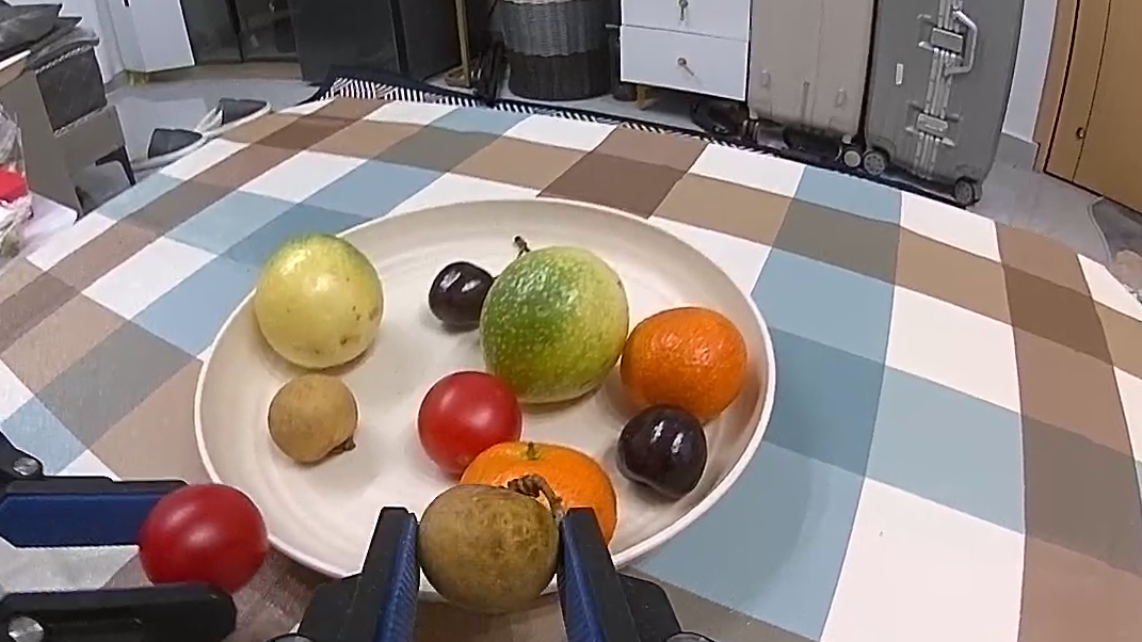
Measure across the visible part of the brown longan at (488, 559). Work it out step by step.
Actual span: about 2.3 cm
Opposite edges: (488, 486), (488, 614)
Span in pixels = 614 - 486 = 128 px
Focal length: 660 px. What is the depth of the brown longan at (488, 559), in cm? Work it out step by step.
Distance from the camera = focal length * actual span / span in pixels = 660 * 2.3 / 128 = 11.9 cm
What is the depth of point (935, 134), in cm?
116.0
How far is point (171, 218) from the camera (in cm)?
38.6
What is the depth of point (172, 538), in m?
0.132
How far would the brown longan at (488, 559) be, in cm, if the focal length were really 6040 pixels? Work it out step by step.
Distance from the camera = focal length * actual span / span in pixels = 6040 * 2.3 / 128 = 108.5 cm
